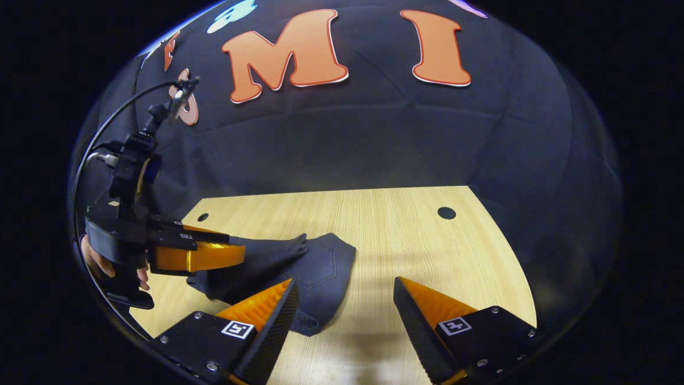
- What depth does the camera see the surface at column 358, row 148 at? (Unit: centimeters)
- 51.0 centimeters.
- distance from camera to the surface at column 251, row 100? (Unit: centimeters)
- 42.6 centimeters.
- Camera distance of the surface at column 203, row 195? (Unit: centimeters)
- 72.1 centimeters.
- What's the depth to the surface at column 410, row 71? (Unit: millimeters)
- 339 millimeters.
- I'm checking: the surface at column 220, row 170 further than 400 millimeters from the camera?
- Yes.
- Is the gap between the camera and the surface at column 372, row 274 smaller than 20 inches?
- Yes.
